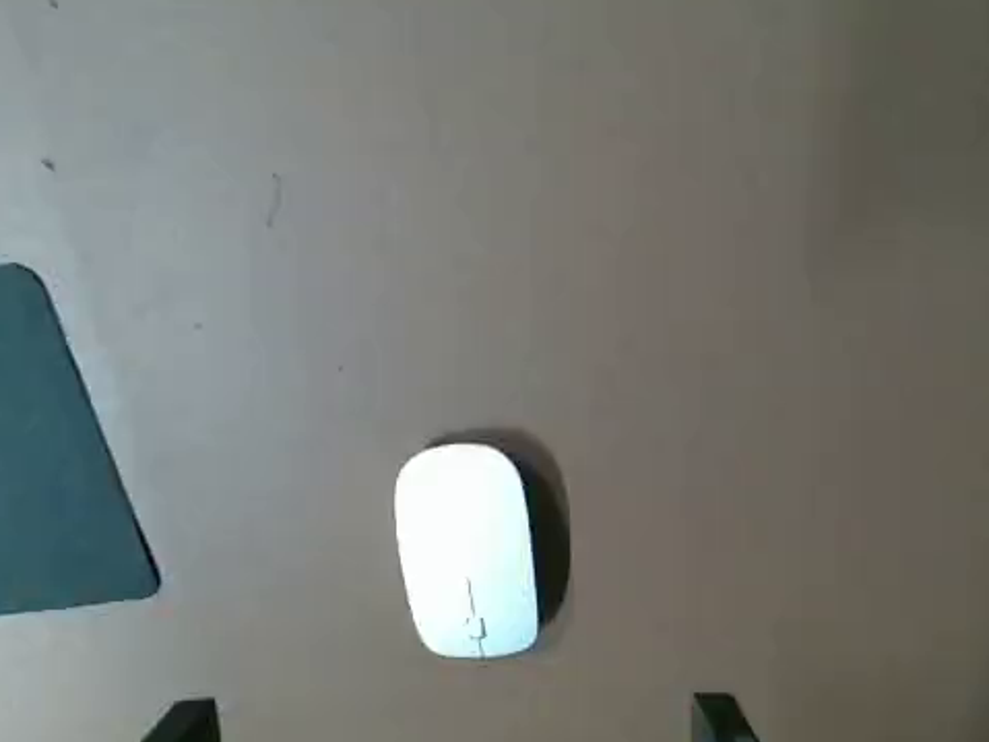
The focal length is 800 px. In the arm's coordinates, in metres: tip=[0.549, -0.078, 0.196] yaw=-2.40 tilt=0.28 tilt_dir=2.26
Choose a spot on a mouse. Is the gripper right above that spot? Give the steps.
Mouse: pixel (459, 497)
Where the gripper would land: (493, 374)
Error right in the image ≈ -0.015 m
Error up in the image ≈ -0.052 m
Image right, in the arm's axes = (cos(yaw), sin(yaw)) = (cos(-2.40), sin(-2.40)) = (-0.737, -0.675)
Image up, in the arm's axes = (-sin(yaw), cos(yaw)) = (0.675, -0.737)
Move = error right × image right + error up × image up = -0.015 × (-0.737, -0.675) + (-0.052) × (0.675, -0.737) = (-0.024, 0.048) m
Goal = tip + move = (0.549, -0.078) + (-0.024, 0.048) = (0.525, -0.030) m
Distance to move = √((-0.024)² + 0.048²) = 0.054 m
Lined up (within 0.02 m)? 0.054 ≥ 0.02, so no
